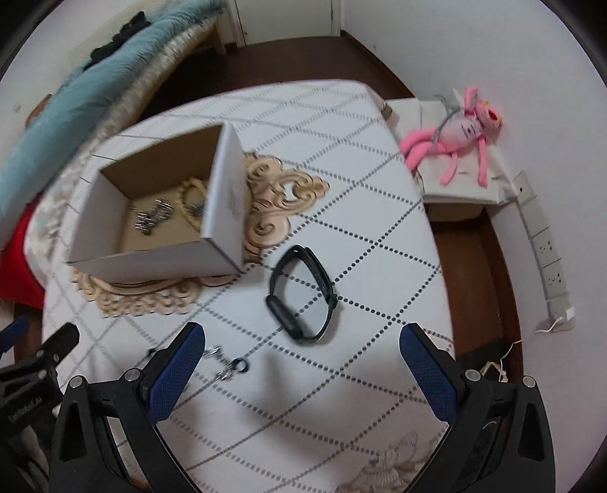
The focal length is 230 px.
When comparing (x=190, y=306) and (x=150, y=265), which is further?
(x=190, y=306)

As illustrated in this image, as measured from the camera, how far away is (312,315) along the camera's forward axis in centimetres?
18.1

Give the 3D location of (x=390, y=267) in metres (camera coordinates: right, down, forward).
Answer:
(0.076, 0.008, 0.189)

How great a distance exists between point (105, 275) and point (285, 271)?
187 mm

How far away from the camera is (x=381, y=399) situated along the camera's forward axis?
15.2 centimetres

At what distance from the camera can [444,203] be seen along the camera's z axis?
1.672ft

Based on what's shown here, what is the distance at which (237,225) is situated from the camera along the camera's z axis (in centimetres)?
18.8

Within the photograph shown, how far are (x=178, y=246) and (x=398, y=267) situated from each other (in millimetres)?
171

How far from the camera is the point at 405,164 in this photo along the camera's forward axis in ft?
0.75

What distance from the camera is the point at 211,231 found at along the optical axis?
0.13 m

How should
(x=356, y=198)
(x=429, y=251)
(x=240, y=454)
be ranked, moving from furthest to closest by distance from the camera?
(x=356, y=198)
(x=429, y=251)
(x=240, y=454)

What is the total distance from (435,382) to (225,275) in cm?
17.7

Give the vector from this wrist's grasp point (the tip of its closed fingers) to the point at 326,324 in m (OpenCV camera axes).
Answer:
(0.017, 0.012, 0.037)

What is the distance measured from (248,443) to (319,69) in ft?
5.28

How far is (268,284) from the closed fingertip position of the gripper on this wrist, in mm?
70

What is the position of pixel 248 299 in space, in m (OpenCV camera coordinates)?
(-0.044, 0.034, 0.189)

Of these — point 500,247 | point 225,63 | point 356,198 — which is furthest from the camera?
point 225,63

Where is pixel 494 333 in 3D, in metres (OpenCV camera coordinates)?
(0.612, 0.241, 0.525)

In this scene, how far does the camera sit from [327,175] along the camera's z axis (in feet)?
0.74

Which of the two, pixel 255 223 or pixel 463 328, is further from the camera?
pixel 463 328

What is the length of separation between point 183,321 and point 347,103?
333 millimetres

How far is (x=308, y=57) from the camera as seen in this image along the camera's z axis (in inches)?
45.99

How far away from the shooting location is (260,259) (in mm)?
200

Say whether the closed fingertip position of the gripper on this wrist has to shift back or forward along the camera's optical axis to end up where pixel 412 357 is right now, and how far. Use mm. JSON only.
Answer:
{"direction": "back", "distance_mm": 40}

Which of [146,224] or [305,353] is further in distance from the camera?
[146,224]

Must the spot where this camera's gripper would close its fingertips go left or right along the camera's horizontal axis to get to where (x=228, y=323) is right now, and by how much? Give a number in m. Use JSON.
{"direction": "left", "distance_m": 0.061}

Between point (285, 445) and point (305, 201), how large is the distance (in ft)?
0.71
